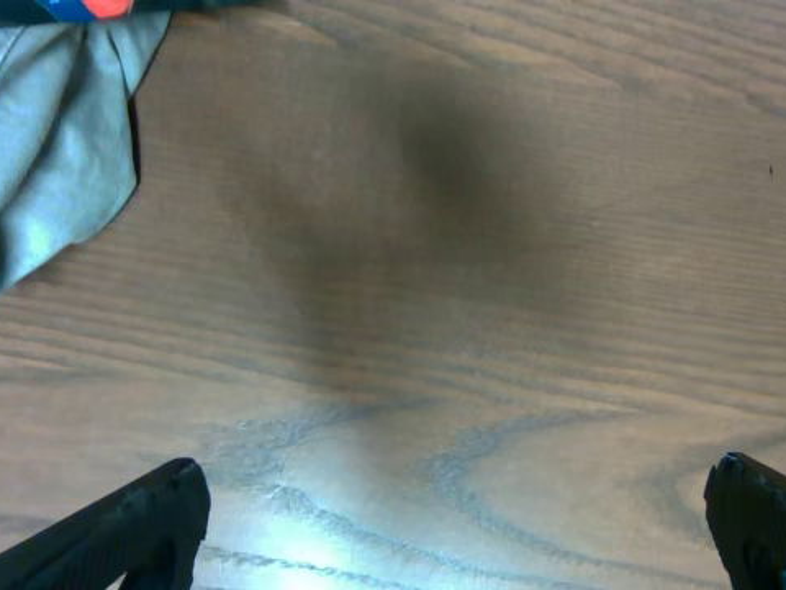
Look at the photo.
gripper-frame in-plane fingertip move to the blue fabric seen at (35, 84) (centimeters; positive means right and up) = -17, 6
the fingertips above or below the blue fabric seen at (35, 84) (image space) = below
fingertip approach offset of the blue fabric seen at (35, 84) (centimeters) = 16
